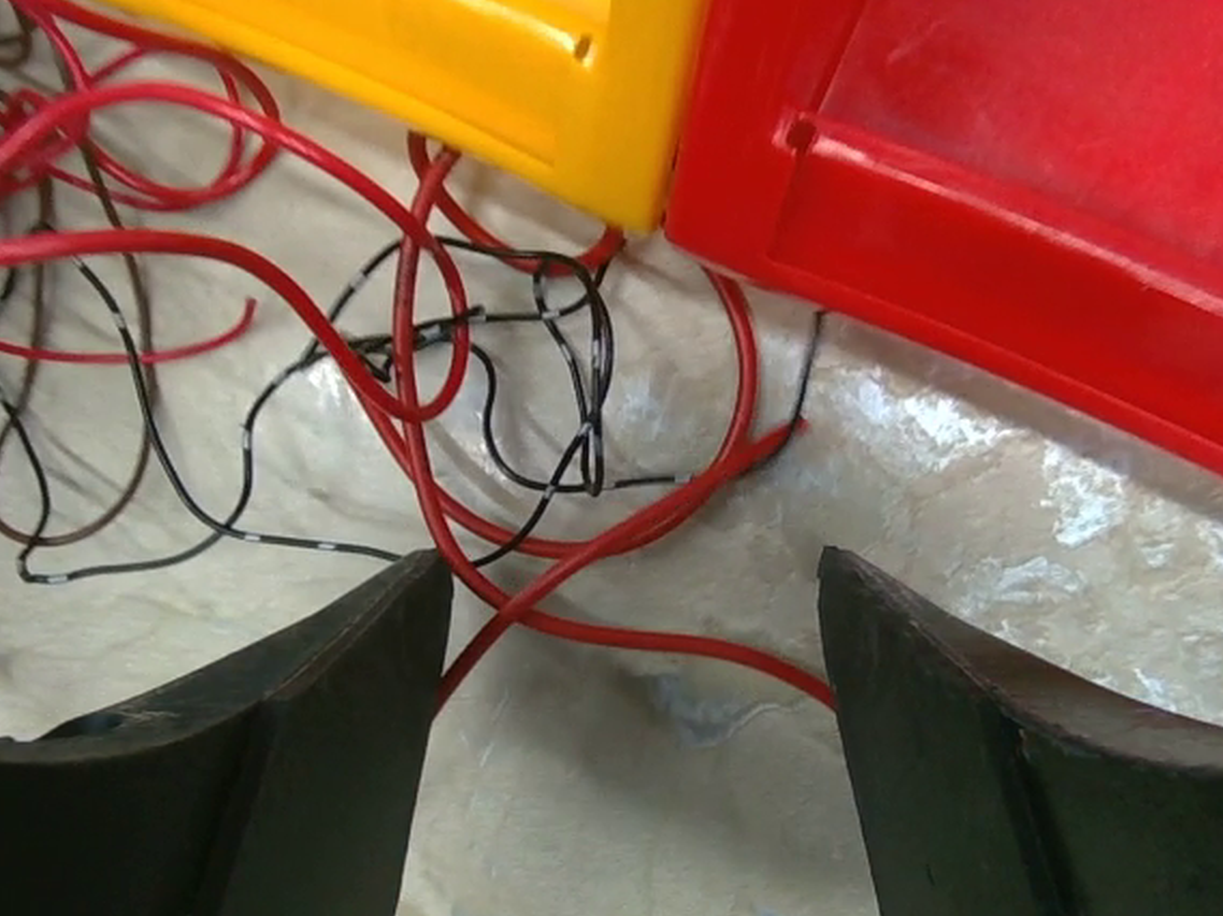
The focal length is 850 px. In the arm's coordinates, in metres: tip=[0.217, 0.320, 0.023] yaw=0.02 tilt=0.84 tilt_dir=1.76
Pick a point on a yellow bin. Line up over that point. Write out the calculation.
Yellow bin: at (534, 54)
Where the gripper would land: (643, 558)
Gap right in the image ≈ -0.005 m
Gap up in the image ≈ 0.073 m
Image right, in the arm's axes = (cos(yaw), sin(yaw)) = (cos(0.02), sin(0.02)) = (1.000, 0.020)
Image up, in the arm's axes = (-sin(yaw), cos(yaw)) = (-0.020, 1.000)
Move = gap right × image right + gap up × image up = -0.005 × (1.000, 0.020) + 0.073 × (-0.020, 1.000) = (-0.006, 0.073) m
Target = tip + move = (0.217, 0.320) + (-0.006, 0.073) = (0.211, 0.393) m
Length of the move = √((-0.006)² + 0.073²) = 0.073 m
Lined up to begin with (within 0.02 m)? 0.073 ≥ 0.02, so no
